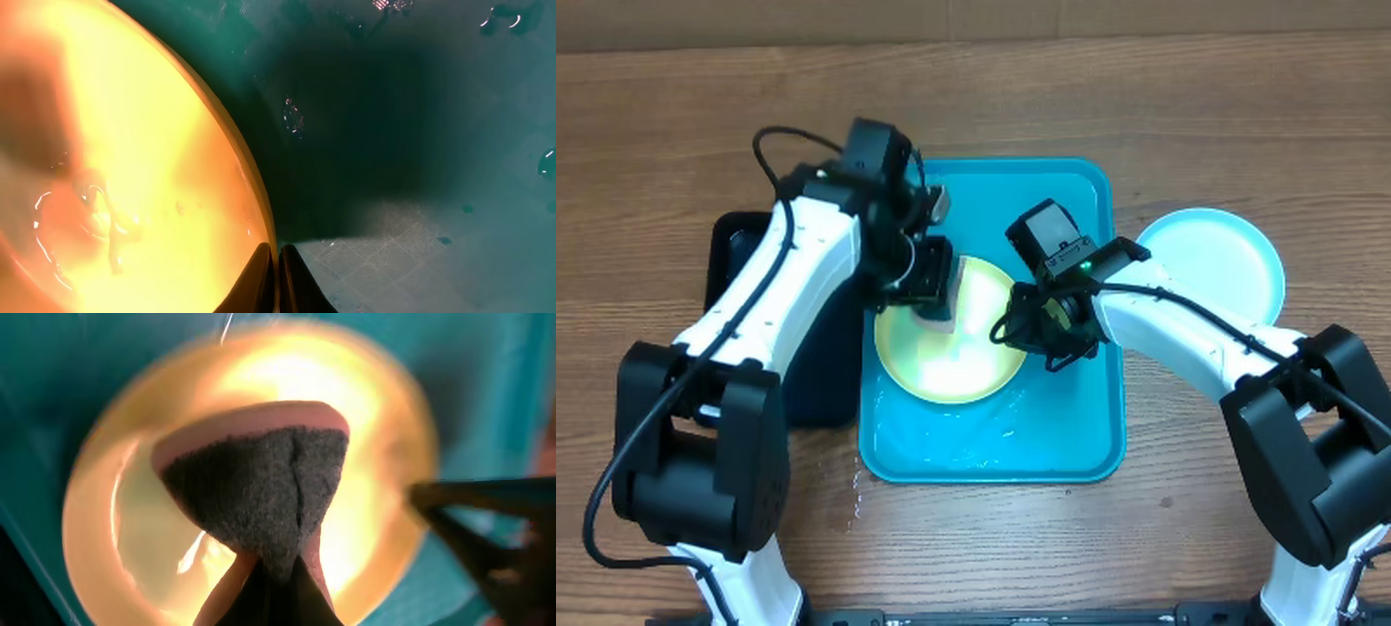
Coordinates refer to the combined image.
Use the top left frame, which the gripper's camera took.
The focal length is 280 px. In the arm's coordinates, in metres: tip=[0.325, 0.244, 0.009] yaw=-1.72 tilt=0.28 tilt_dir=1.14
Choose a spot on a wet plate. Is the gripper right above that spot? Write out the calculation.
Wet plate: at (130, 156)
Going straight down, the gripper lands at: (283, 236)
Offset right in the image: about -0.064 m
Offset up in the image: about 0.026 m
Image right, in the arm's axes = (cos(yaw), sin(yaw)) = (cos(-1.72), sin(-1.72)) = (-0.149, -0.989)
Image up, in the arm's axes = (-sin(yaw), cos(yaw)) = (0.989, -0.149)
Move = offset right * image right + offset up * image up = -0.064 * (-0.149, -0.989) + 0.026 * (0.989, -0.149) = (0.035, 0.059) m
Target = tip + move = (0.325, 0.244) + (0.035, 0.059) = (0.360, 0.303) m
Distance to move = sqrt(0.035^2 + 0.059^2) = 0.069 m
Lined up (within 0.02 m)? 0.069 >= 0.02, so no
